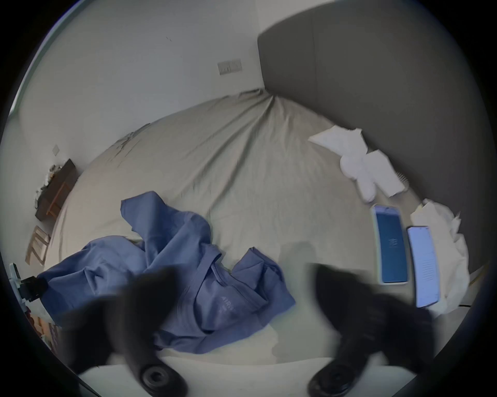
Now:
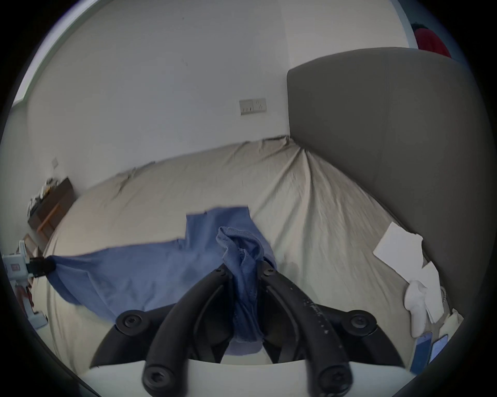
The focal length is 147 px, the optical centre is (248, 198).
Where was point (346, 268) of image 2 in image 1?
[281, 145]
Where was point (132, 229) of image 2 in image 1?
[135, 160]
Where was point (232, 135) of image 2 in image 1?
[214, 92]
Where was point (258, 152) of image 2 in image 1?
[234, 100]
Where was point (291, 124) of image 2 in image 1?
[264, 78]
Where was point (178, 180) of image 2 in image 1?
[170, 126]
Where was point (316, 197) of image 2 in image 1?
[269, 116]
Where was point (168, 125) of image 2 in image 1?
[158, 91]
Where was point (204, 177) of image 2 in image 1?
[189, 121]
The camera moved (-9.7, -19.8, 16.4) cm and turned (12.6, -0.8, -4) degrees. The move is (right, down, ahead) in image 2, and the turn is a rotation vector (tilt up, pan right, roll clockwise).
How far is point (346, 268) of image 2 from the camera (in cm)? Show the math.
In image 1: (281, 145)
Lens distortion: too large to triangulate
Depth ≈ 23.9 cm
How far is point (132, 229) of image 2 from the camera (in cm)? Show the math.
In image 1: (135, 160)
Lens distortion: too large to triangulate
Depth ≈ 39.8 cm
